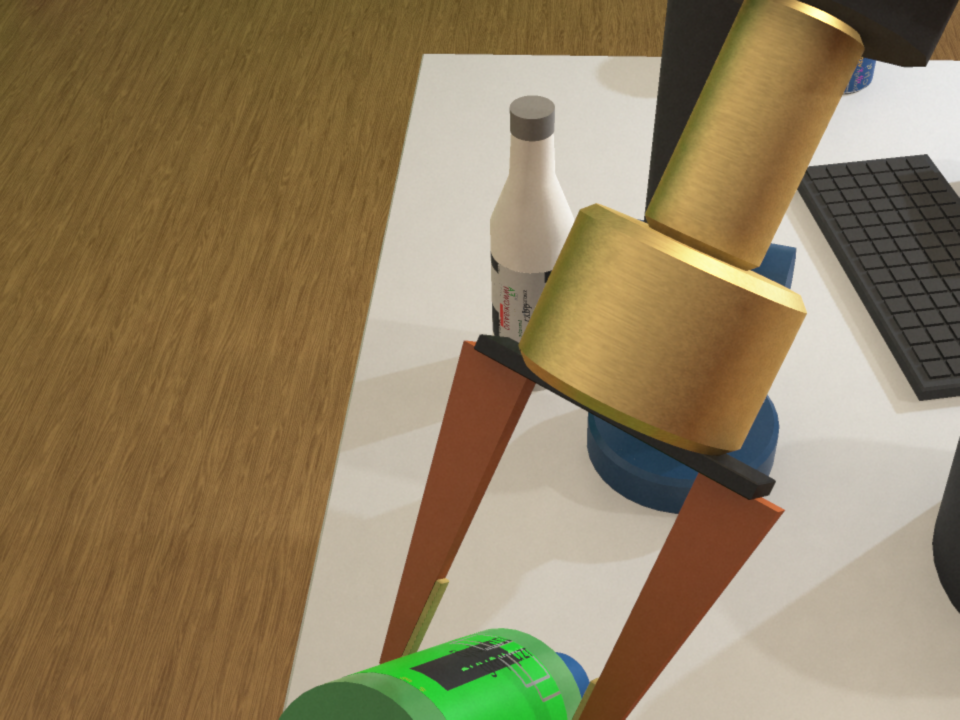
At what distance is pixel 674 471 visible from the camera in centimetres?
86.9

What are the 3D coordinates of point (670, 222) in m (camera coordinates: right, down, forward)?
(0.059, -0.043, 0.400)

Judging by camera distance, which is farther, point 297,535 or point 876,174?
point 297,535

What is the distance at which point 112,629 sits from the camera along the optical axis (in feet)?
6.490

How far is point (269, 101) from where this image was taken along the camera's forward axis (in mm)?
3137

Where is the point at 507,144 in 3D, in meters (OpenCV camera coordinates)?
(0.027, -0.208, 1.239)

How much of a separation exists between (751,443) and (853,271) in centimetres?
24.9

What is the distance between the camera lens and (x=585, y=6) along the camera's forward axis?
3.464 metres

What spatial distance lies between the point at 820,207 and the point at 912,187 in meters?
0.089

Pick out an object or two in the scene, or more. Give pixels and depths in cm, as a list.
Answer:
- keyboard (898,257): 106.5 cm

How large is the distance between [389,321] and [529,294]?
0.170 meters

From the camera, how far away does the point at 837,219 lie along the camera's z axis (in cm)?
110.7

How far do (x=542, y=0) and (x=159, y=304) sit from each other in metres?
1.511

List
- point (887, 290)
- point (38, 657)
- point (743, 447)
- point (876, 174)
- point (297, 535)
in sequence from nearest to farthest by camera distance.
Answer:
point (743, 447) → point (887, 290) → point (876, 174) → point (38, 657) → point (297, 535)

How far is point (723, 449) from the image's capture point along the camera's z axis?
0.400 m

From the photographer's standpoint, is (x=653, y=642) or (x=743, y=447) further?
(x=743, y=447)

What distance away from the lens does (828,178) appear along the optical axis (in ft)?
3.795

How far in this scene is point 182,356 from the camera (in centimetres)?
244.6
